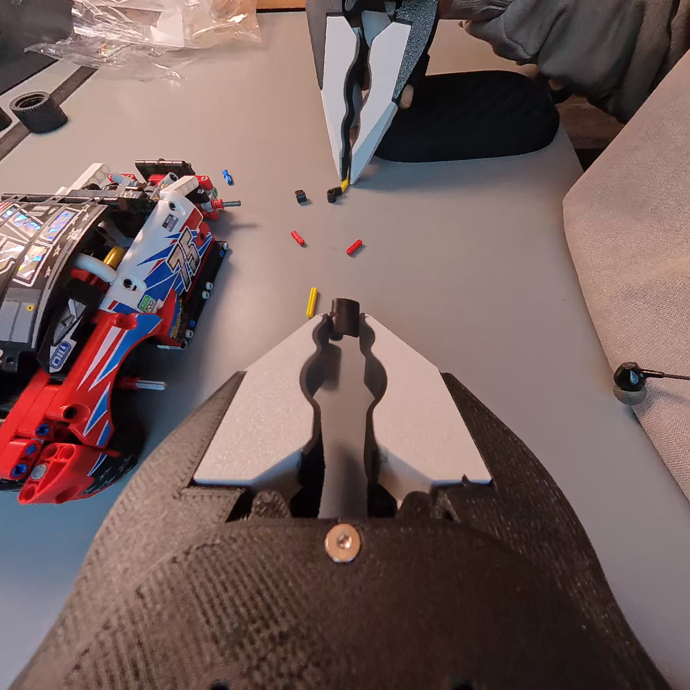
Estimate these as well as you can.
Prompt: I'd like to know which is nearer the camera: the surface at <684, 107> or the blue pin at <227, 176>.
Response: surface at <684, 107>

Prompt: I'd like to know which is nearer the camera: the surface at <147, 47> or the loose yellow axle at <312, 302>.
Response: loose yellow axle at <312, 302>

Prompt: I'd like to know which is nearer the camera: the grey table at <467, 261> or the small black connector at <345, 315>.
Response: small black connector

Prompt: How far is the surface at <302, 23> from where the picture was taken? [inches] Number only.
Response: 17.5

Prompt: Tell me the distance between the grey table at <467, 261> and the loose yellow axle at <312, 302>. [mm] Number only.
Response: 119

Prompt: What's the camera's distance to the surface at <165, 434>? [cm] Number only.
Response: 16.6

